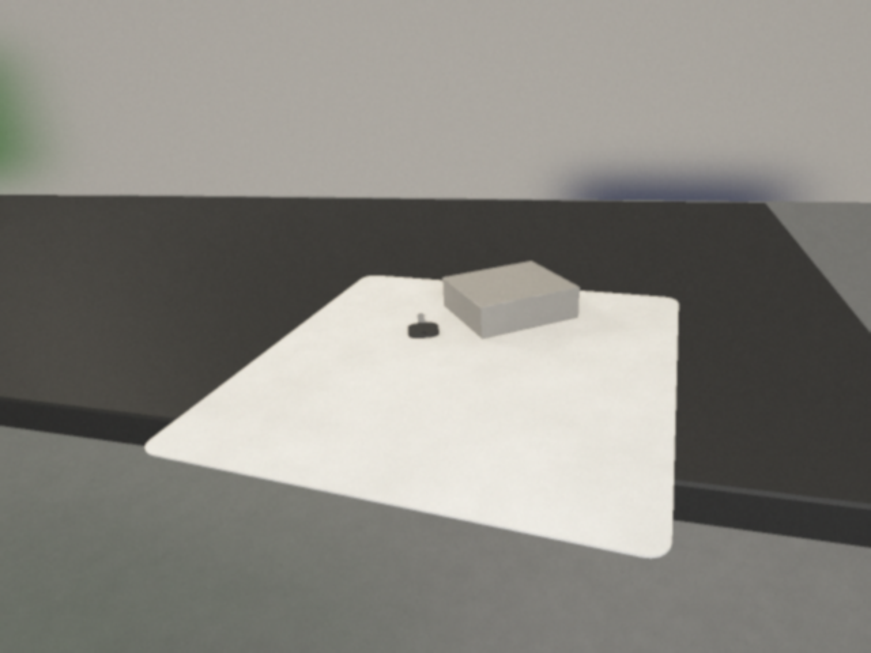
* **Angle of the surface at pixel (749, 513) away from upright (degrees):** 0
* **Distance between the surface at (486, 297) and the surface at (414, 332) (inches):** 2.7
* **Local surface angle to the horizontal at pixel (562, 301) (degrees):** 90
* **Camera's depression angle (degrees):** 24
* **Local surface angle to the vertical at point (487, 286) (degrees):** 90
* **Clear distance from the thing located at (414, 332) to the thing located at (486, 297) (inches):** 0.9
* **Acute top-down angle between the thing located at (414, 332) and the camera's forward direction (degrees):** 2
